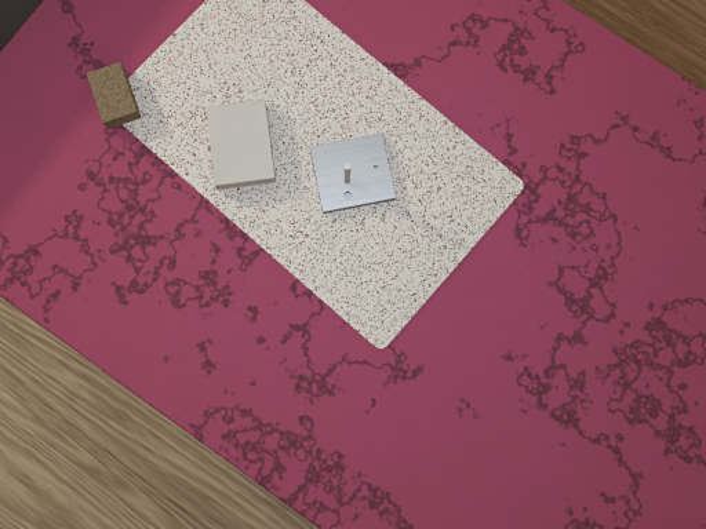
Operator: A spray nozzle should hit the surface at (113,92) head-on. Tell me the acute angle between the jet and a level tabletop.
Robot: 90°.
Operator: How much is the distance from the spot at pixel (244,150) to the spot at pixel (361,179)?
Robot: 14.8 cm.
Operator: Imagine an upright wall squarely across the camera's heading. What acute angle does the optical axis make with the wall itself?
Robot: 10°.
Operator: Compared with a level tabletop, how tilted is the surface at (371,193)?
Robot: 1°.
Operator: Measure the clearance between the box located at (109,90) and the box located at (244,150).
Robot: 8.3 cm.
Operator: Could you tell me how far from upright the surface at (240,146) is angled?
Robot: 90°.
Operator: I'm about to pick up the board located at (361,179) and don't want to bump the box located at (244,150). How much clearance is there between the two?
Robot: 4.7 cm.
